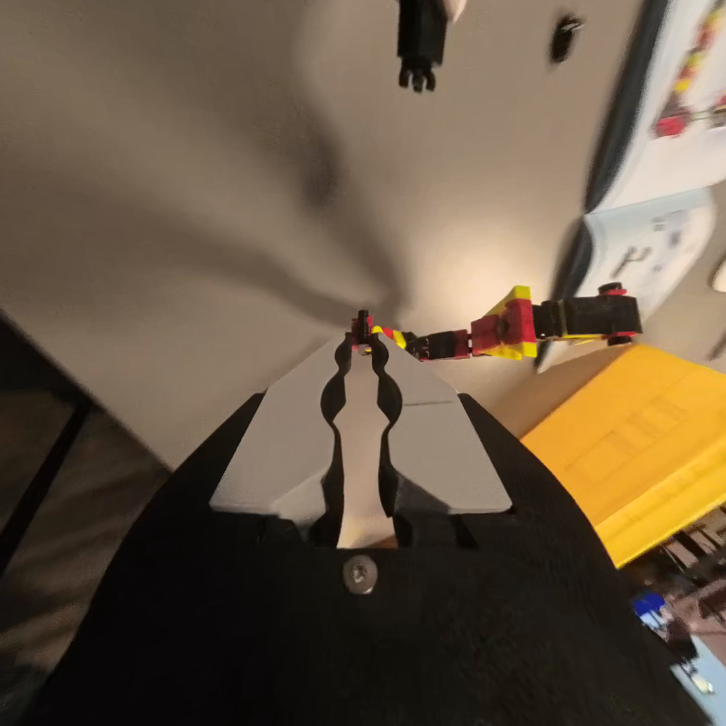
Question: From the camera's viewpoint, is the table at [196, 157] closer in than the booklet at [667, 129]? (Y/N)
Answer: Y

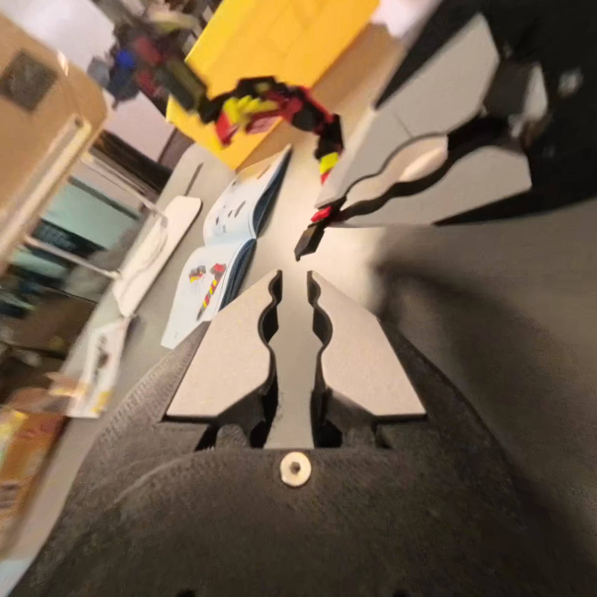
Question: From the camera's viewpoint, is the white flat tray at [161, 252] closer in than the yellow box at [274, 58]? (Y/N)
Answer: N

